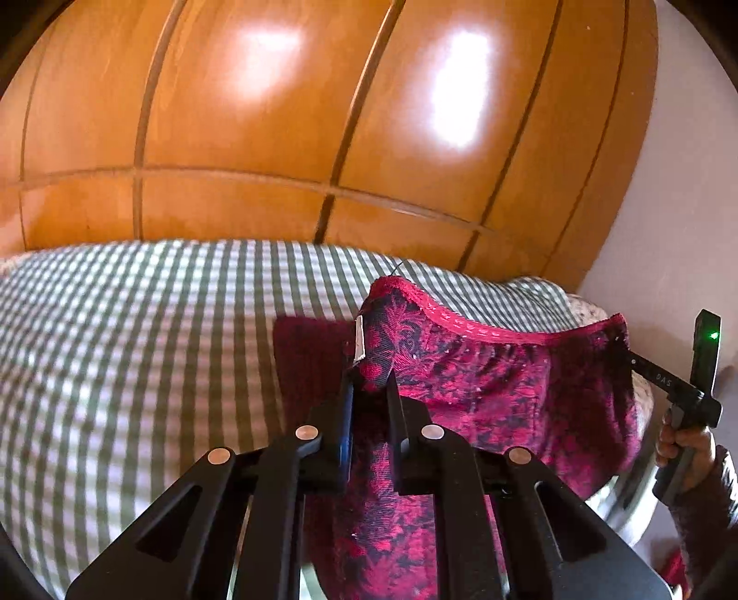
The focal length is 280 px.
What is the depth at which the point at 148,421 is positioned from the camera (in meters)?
0.20

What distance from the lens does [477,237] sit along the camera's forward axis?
705 millimetres

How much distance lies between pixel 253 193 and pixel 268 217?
0.194 feet

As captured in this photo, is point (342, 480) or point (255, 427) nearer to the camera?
point (342, 480)

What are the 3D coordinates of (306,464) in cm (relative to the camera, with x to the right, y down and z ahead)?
(-1.6, 4.3, 6.7)

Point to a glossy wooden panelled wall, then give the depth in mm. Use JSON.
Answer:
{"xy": [322, 115], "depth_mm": 426}

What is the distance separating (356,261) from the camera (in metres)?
0.56

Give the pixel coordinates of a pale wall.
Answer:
(682,184)

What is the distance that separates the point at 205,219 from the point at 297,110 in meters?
0.27

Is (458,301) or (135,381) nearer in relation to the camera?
(135,381)

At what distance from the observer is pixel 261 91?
36.3 cm

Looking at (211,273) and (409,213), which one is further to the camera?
(409,213)

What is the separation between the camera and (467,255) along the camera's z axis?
2.420 feet

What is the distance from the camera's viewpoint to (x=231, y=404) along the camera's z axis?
256mm

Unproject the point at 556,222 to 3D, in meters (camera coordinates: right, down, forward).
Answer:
(0.635, -0.278, 0.764)

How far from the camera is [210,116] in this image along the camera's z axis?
14.12 inches

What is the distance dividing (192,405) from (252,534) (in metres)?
0.26

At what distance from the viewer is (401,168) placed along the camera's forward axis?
0.53 metres

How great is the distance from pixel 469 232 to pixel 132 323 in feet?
2.43
